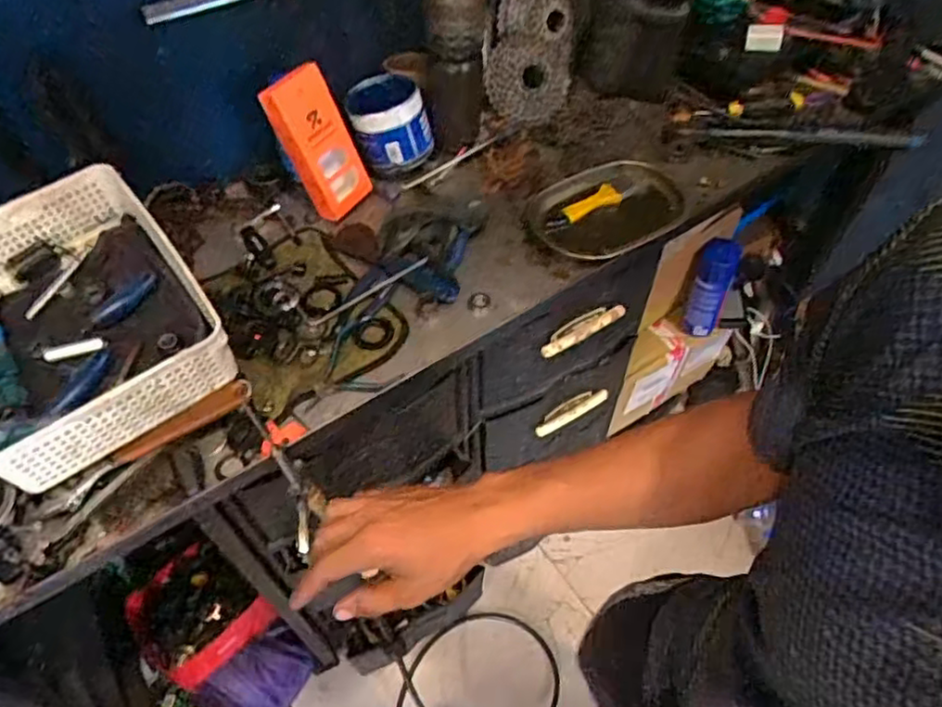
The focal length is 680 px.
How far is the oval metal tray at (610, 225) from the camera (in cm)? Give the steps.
Edges: (538, 242), (669, 176)
Actual size ≈ 20.0 cm
Apparent size = sqrt((669 - 538)^2 + (242 - 176)^2) = 147 px
Distance from the camera = focal length * actual size / apparent size = 680 * 20.0 / 147 = 92.5 cm
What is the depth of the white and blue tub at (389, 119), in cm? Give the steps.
Edges: (374, 75), (407, 172)
Actual size ≈ 14.4 cm
Apparent size = sqrt((407 - 374)^2 + (172 - 75)^2) = 102 px
Distance from the camera = focal length * actual size / apparent size = 680 * 14.4 / 102 = 96.0 cm
